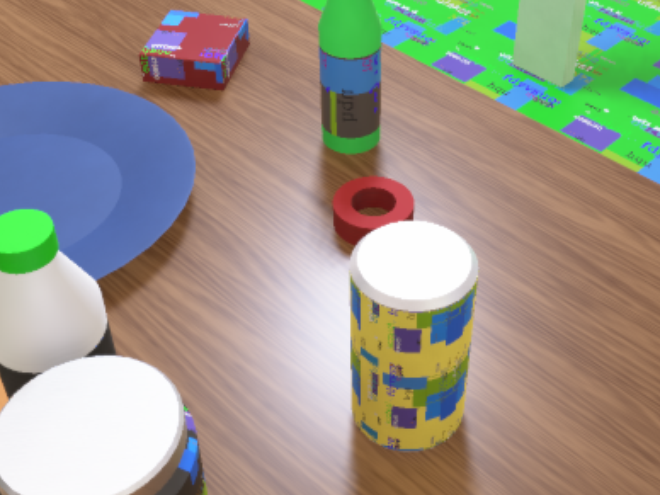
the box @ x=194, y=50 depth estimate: 0.825 metres
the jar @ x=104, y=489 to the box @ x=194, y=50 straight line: 0.499 metres
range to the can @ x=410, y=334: 0.483 metres
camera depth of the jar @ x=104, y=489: 0.402 metres
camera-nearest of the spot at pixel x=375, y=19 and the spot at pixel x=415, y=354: the spot at pixel x=415, y=354
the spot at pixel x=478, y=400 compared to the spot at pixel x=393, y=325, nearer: the spot at pixel x=393, y=325
